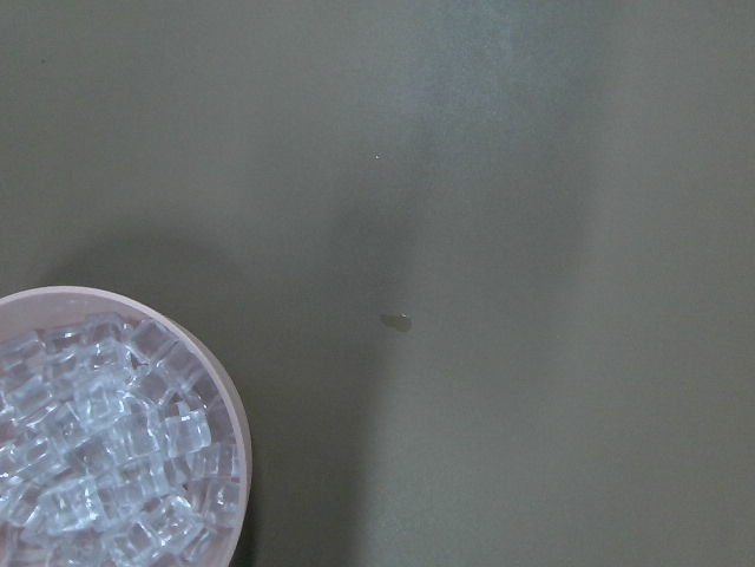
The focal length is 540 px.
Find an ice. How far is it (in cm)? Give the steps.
Pixel: (186, 430)
Opposite edges: (168, 437), (208, 427)
Apparent span = √((208 - 168)² + (437 - 427)²) = 41 px
True span ≈ 2.4 cm
Depth = focal length · true span / apparent span = 540 · 2.4 / 41 = 31.6 cm
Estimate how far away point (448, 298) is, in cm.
37.8
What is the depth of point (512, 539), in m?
0.365
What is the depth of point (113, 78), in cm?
40.0
